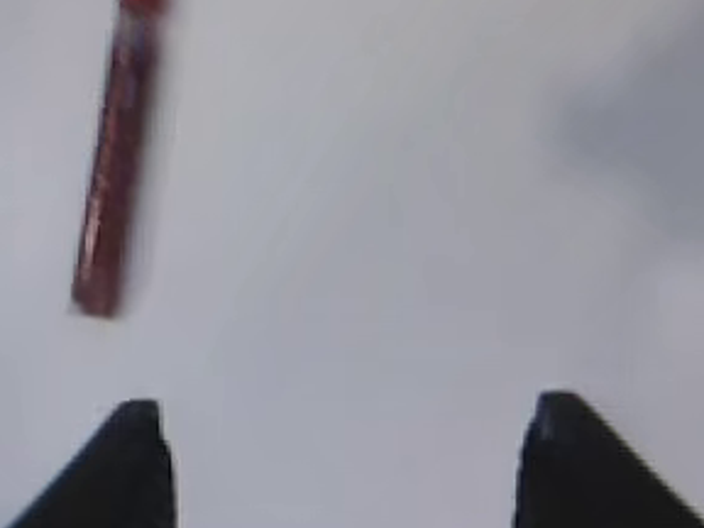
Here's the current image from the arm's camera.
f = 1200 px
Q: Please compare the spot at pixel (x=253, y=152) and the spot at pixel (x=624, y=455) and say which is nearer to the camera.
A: the spot at pixel (x=624, y=455)
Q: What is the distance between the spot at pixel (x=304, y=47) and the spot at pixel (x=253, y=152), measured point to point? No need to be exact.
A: 4 centimetres
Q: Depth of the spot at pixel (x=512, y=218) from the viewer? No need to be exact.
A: 35 centimetres
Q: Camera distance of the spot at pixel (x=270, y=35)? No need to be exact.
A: 38 centimetres
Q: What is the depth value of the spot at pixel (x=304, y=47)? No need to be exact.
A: 37 centimetres
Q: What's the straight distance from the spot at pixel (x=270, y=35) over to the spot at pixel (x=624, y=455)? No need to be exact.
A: 29 centimetres
